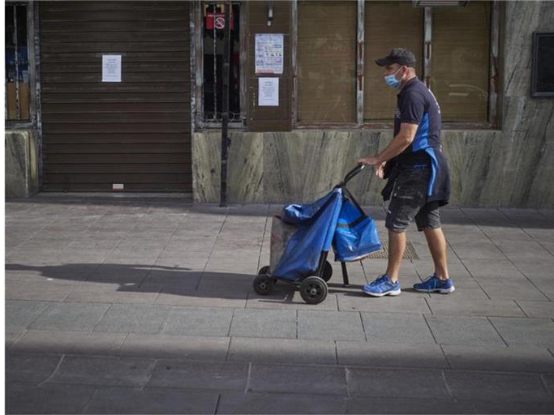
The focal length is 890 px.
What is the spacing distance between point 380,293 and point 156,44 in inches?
244

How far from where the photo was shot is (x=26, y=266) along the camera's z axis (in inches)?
320

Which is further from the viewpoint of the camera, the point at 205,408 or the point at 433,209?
the point at 433,209

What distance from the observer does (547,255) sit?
8875 mm

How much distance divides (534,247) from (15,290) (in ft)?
17.1

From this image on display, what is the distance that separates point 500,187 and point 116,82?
5.34 meters

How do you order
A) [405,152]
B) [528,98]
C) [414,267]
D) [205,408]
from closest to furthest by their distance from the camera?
1. [205,408]
2. [405,152]
3. [414,267]
4. [528,98]

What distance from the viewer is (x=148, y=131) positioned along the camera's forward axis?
481 inches

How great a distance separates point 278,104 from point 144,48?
2.08 metres

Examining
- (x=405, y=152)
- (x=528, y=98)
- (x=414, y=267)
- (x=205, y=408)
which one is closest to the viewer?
(x=205, y=408)

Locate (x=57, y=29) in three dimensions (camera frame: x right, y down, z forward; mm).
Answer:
(-2973, -2417, 12073)

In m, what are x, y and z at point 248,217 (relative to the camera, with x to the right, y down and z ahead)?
(-0.34, 0.12, 10.79)

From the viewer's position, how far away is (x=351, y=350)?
580 centimetres

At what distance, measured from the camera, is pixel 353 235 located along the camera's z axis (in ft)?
23.0

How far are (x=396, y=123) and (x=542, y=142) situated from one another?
5020mm

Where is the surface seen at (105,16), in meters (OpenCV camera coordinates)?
(-2.32, -2.57, 11.98)

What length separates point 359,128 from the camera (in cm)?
1163

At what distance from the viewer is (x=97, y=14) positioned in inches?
472

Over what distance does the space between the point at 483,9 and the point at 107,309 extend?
7100mm

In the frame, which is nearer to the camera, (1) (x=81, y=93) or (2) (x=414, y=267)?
(2) (x=414, y=267)

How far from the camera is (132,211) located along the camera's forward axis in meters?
11.2

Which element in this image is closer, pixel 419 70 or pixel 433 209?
pixel 433 209

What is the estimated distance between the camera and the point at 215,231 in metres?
9.93
